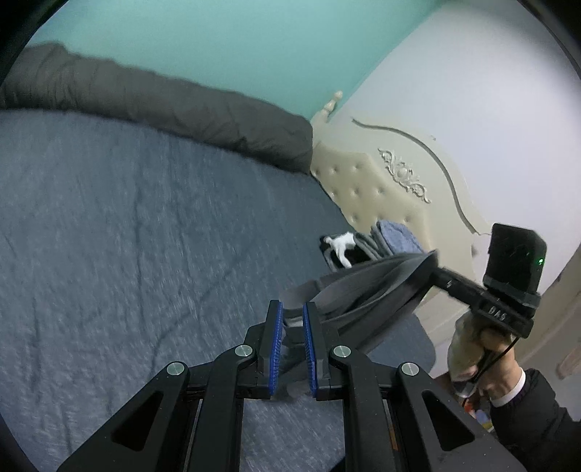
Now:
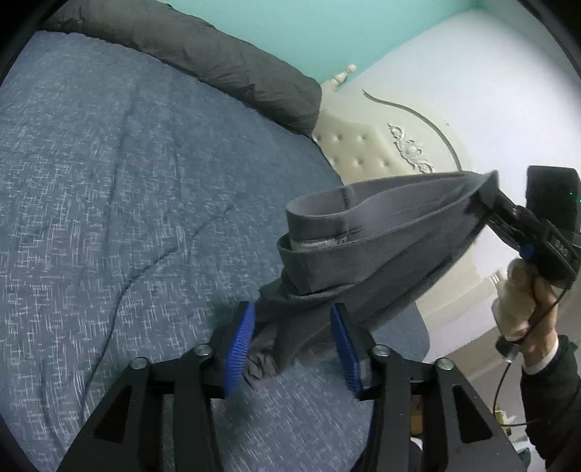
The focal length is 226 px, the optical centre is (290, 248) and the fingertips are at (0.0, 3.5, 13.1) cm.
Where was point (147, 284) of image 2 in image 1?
[172, 340]
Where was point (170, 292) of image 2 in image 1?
[188, 343]
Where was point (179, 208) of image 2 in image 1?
[188, 282]
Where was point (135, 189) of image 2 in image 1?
[155, 273]
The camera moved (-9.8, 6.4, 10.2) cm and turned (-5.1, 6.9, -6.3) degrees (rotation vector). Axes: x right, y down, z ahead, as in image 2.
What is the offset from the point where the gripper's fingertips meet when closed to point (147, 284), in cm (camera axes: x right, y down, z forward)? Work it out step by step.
Match in image 1: (172, 340)
Lens distortion: too large to triangulate
Depth by eye ~ 20.5 cm
Right of the camera ~ -15.3 cm
Down from the camera ~ 3.8 cm
Offset = (right, down, depth) - fingertips = (-15.3, 3.8, 20.5) - (0.0, 3.5, 13.1) = (-15.3, 0.3, 7.4) cm
If I closed now, would that point be between the fingertips? no
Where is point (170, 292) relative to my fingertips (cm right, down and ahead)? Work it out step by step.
Match in image 1: (188, 343)
Lens distortion: too large to triangulate
Depth by eye ~ 22.2 cm
Right of the camera ~ -13.3 cm
Down from the camera ~ 4.8 cm
Offset = (right, down, depth) - fingertips = (-13.3, 4.8, 22.2) - (0.0, 3.5, 13.1) = (-13.3, 1.3, 9.1) cm
If I closed now, would that point be between the fingertips? no
